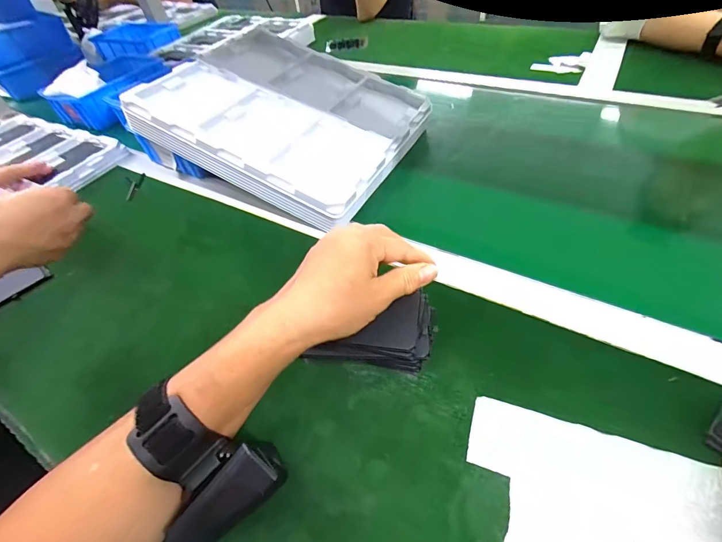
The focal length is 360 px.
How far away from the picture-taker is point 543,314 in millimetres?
328

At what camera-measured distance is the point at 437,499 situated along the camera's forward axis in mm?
241

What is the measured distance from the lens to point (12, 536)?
0.191 meters

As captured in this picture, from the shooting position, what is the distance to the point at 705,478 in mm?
234

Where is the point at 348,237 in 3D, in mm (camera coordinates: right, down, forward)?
(-9, -24, 260)

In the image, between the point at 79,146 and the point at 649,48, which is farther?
the point at 649,48

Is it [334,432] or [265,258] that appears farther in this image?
[265,258]

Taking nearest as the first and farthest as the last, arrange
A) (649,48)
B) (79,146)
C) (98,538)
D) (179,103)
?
(98,538)
(179,103)
(79,146)
(649,48)

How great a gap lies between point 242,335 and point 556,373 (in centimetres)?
24.6

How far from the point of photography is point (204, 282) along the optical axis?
40.1 cm

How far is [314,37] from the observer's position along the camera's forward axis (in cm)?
88.8

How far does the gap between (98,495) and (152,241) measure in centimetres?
31.8

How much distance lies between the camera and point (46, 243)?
0.356 metres

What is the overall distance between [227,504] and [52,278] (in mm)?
362

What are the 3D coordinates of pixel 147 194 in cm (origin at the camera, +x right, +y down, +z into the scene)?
(-30.1, -10.8, 51.3)

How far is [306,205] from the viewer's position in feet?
1.324

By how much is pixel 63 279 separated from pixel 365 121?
1.358 feet

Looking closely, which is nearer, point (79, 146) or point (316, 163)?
point (316, 163)

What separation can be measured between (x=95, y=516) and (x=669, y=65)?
0.964 m

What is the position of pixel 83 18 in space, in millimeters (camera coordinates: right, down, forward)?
(-743, -677, 977)

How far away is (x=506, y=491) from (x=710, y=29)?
81.3 cm

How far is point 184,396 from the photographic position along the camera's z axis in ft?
0.731

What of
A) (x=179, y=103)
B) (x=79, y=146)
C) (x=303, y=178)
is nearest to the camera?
(x=303, y=178)
